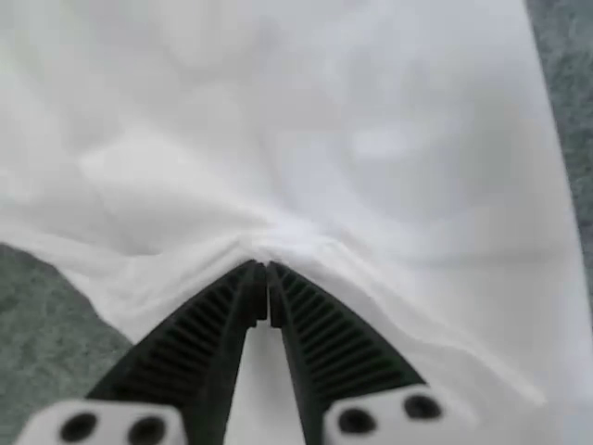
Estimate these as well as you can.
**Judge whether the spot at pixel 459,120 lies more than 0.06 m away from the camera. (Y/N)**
Y

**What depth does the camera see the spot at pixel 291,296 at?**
It's 0.112 m away.

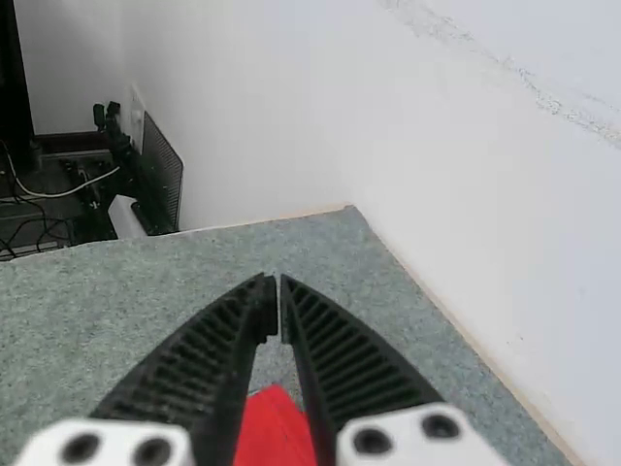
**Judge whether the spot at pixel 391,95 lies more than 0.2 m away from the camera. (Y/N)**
Y

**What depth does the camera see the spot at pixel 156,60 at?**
It's 1.022 m away.

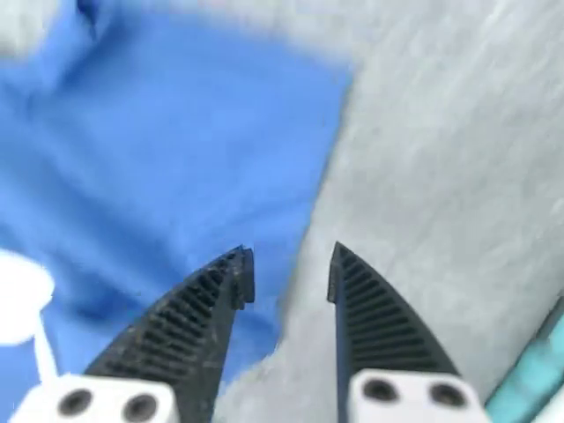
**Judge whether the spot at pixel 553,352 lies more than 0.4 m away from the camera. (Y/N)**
N

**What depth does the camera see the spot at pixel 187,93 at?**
It's 0.154 m away.

